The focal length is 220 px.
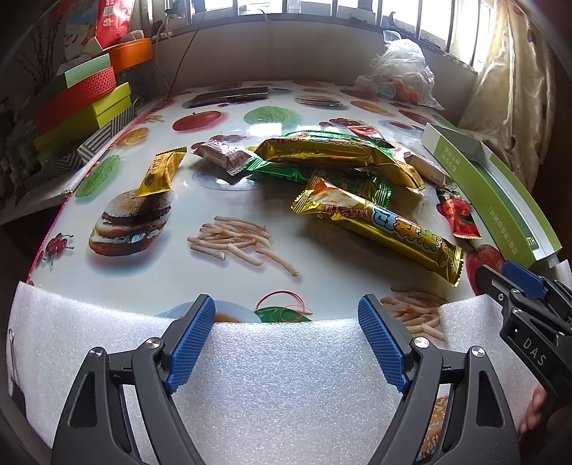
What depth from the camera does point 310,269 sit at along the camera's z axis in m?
0.139

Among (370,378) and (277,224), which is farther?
(277,224)

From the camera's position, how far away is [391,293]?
0.128 metres

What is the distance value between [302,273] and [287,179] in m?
0.094

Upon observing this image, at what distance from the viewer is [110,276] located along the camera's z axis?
0.130 metres

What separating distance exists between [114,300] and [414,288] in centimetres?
21.1

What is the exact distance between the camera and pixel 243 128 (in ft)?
0.878

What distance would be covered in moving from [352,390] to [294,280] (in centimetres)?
7.4

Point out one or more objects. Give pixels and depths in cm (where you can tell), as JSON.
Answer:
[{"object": "small yellow packet", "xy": [161, 172], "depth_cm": 17.4}, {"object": "dark phone", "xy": [229, 97], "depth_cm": 36.0}, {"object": "thin red rubber band", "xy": [286, 304]}, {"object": "white foam sheet", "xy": [279, 376], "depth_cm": 9.6}, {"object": "table", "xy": [250, 215], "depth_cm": 16.7}]

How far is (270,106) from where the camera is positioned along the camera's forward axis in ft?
1.072

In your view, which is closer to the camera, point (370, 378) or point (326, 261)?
point (370, 378)

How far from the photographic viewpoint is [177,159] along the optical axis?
20.4 centimetres

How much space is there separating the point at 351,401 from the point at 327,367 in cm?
2.4

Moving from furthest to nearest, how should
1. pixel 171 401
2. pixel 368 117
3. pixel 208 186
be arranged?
pixel 368 117 > pixel 208 186 > pixel 171 401

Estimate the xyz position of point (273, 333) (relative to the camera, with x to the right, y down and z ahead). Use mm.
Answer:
(-6, 49, 111)

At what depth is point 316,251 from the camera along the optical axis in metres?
0.148

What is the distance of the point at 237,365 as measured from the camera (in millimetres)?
99

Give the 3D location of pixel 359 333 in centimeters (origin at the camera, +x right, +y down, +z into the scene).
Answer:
(4.2, 5.1, 11.0)
